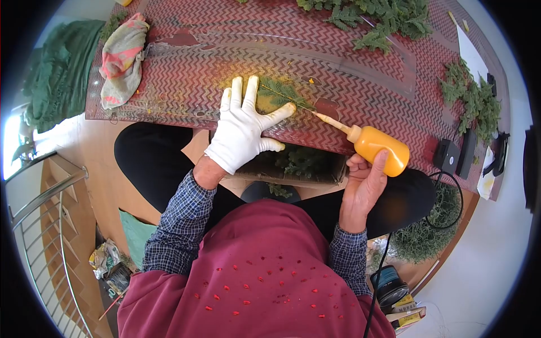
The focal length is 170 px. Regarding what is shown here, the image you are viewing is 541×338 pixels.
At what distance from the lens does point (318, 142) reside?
31.7 centimetres

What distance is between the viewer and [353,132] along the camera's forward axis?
25.8cm

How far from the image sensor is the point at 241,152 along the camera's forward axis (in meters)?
0.27

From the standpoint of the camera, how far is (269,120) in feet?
0.93

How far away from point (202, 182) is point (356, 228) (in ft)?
0.92

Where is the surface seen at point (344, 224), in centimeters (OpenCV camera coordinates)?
(13.6, 10.4, 29.5)

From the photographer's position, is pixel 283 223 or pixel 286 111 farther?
pixel 283 223

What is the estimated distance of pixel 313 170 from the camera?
553 millimetres

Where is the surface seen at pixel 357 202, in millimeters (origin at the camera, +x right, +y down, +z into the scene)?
(144, 56, 265)

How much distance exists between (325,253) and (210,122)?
0.39 m

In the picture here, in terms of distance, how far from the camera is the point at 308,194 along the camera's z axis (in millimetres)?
767

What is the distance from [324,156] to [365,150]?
288 millimetres

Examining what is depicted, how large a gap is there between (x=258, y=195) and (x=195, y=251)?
0.50 meters

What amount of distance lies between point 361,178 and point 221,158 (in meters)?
0.25

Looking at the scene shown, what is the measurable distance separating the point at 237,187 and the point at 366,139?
2.133ft

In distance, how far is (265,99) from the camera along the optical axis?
0.982ft

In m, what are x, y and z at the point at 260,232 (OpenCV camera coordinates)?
(-0.023, 0.119, 0.313)

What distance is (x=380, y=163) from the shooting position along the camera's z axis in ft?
0.78

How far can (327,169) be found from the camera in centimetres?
59.1
